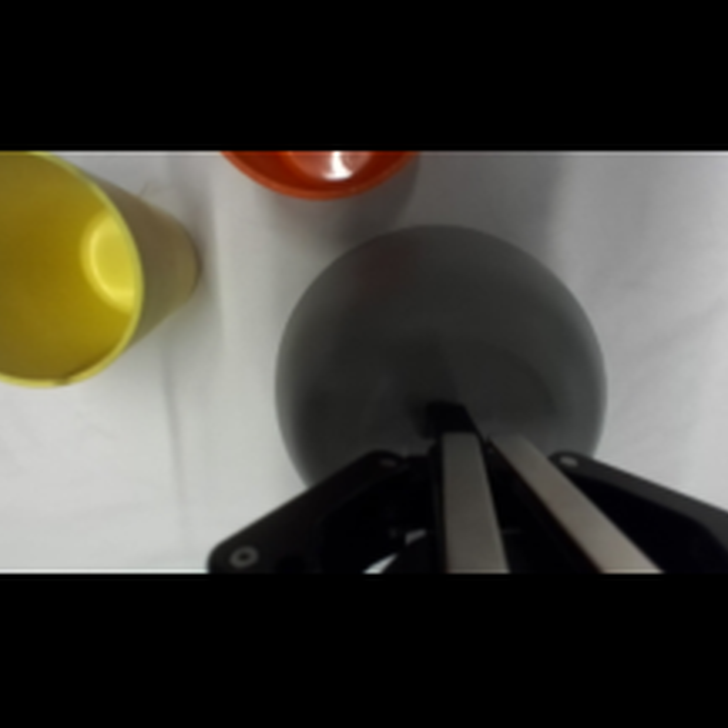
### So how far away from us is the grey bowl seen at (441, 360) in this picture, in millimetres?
The depth is 151 millimetres.

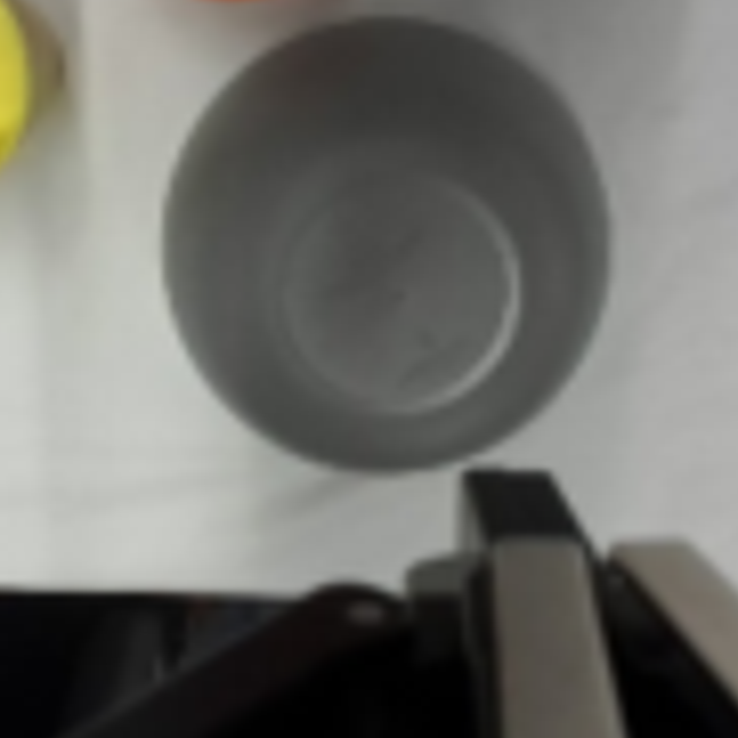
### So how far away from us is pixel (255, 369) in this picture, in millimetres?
The depth is 343 millimetres.

